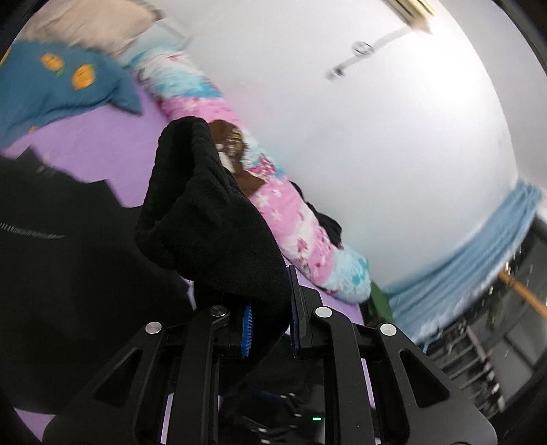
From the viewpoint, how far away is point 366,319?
114.5 centimetres

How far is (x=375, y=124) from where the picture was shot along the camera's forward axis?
1.049m

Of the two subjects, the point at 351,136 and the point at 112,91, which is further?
the point at 351,136

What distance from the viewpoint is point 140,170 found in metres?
0.534

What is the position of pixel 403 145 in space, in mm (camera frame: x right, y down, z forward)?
(843, -496, 1068)

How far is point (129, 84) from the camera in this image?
526 mm

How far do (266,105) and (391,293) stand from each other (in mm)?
1716

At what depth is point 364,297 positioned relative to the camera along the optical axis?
3.660 feet

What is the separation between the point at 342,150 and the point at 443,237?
111.0 cm

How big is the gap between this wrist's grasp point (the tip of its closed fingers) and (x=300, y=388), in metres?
0.580

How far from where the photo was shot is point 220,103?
91.5 cm

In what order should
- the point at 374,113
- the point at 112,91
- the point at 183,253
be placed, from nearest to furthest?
the point at 183,253, the point at 112,91, the point at 374,113

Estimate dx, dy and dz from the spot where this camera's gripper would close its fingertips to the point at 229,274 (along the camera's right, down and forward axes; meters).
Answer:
(-0.017, -0.013, -0.045)

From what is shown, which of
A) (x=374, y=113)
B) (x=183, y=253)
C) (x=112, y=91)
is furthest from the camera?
(x=374, y=113)

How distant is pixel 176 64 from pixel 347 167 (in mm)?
1134

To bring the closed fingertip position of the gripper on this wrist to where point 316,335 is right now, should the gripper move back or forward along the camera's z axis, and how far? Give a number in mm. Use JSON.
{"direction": "back", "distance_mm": 59}

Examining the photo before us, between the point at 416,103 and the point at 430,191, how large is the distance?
0.621 metres

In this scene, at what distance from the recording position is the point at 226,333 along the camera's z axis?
0.073 metres

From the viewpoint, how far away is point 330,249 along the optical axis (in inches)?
46.11

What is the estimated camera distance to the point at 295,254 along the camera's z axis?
3.185 feet

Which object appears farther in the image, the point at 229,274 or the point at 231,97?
the point at 231,97

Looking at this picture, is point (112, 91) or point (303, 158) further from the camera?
point (303, 158)

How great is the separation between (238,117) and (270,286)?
119.4 centimetres

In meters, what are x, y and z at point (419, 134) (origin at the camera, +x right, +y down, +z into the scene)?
(0.963, -0.576, 1.011)

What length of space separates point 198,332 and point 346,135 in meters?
1.278

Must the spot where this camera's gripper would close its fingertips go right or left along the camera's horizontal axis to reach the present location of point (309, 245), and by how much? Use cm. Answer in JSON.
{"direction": "right", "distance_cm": 19.7}

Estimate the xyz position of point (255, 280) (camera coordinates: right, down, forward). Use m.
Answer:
(-0.006, 0.025, 0.090)
